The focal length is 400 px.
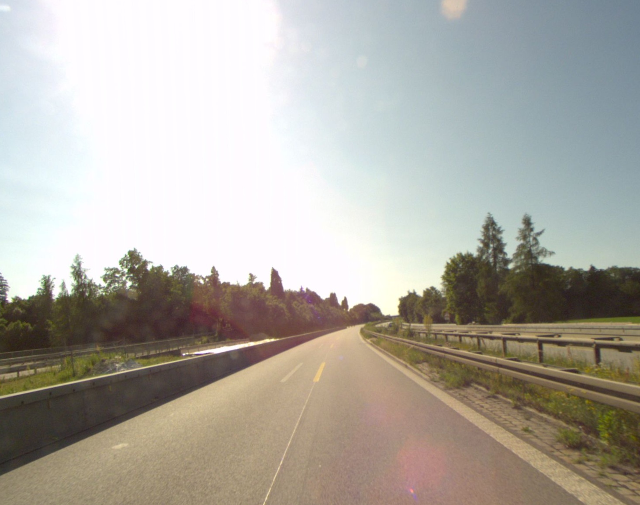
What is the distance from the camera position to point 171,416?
7.26 m

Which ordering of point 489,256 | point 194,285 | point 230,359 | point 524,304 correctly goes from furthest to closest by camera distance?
point 194,285 > point 489,256 > point 524,304 > point 230,359

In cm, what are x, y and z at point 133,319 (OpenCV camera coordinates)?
(-2714, 985, 5759)

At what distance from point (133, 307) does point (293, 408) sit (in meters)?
56.2

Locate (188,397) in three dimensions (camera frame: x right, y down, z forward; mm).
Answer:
(-3300, 3600, 9526)

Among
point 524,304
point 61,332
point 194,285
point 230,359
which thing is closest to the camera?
point 230,359

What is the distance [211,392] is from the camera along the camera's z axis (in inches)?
398

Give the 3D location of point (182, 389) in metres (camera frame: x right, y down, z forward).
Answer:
(-3.58, 3.52, 9.91)

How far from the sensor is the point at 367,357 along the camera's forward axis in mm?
19340

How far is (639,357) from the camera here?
579 cm

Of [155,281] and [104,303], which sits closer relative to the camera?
[104,303]

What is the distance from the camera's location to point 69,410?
5842 mm

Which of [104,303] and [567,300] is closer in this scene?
[567,300]

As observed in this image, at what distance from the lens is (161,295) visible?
60629 millimetres

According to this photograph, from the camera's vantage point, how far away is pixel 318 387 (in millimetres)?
10355

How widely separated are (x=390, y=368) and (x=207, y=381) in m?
6.59

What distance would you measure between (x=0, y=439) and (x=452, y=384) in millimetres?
8468

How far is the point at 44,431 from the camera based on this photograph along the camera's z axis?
527cm

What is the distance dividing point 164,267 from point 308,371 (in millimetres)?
57715

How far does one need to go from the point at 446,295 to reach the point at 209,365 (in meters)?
68.5

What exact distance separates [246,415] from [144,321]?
5851 cm

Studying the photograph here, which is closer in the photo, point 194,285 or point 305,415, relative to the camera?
point 305,415

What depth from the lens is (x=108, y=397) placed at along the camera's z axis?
22.3ft
